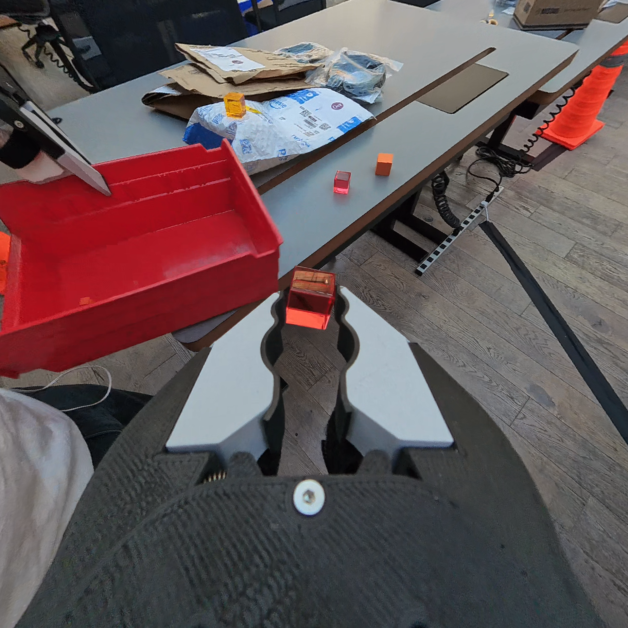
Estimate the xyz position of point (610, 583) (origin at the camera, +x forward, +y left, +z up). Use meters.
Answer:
(0.826, -0.930, -0.846)

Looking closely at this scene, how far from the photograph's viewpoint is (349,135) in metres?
0.54

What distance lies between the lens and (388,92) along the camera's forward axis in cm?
61.5

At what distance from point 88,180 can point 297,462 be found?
40.82 inches

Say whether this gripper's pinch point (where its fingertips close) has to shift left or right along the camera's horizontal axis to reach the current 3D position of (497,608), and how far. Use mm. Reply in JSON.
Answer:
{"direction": "right", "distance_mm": 28}

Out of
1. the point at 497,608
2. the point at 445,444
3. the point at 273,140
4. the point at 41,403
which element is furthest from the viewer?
the point at 273,140

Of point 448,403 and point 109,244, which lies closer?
point 448,403

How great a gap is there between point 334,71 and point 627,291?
1.74 metres

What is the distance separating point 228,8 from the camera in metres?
0.83

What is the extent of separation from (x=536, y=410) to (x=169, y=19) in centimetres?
186.0

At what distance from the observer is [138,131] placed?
565 millimetres

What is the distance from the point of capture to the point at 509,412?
1.08 metres

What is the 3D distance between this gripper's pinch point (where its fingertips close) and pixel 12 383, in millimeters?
1776

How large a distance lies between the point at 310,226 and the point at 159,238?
9.00 inches

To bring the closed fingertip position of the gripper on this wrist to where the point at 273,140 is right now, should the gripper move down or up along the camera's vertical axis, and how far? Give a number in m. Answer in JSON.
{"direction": "up", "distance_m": 0.273}

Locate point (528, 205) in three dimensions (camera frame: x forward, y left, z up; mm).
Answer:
(1635, -1333, 675)

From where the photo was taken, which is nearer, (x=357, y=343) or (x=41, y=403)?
(x=357, y=343)

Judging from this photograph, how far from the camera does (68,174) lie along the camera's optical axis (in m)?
0.30

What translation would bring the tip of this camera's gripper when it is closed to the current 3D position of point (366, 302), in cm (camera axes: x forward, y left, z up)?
(119.7, -26.9, 4.5)

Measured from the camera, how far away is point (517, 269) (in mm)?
1413

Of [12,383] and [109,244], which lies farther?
[12,383]

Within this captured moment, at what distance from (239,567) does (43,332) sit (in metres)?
0.29

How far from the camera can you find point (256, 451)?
72mm

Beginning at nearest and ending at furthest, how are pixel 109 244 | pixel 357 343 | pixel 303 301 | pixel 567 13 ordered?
pixel 357 343 < pixel 303 301 < pixel 109 244 < pixel 567 13

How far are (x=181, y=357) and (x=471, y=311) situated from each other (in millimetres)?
1421

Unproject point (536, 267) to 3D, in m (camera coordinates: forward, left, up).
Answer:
(1.412, -1.195, 0.250)

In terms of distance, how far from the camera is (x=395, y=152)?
50.4 centimetres
